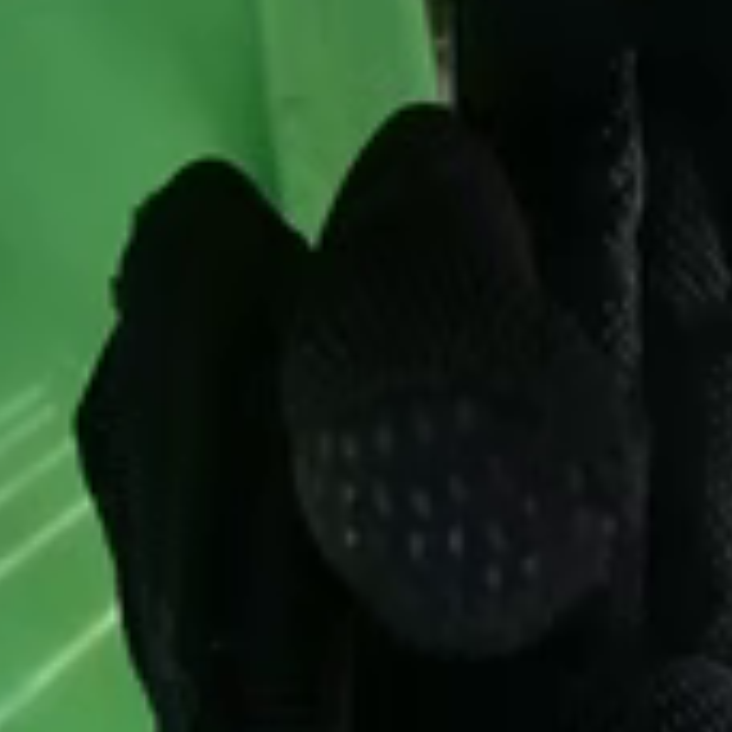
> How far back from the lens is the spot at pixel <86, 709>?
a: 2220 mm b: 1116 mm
b
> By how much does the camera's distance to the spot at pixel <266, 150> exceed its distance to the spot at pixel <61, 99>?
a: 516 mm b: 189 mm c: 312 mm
b
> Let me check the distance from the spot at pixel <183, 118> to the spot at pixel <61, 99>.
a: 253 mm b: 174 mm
b
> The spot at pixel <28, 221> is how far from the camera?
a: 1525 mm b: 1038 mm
b
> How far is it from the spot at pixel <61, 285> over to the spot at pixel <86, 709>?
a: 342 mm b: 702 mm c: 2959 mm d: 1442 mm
a
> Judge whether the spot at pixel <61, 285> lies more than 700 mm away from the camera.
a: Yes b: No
a
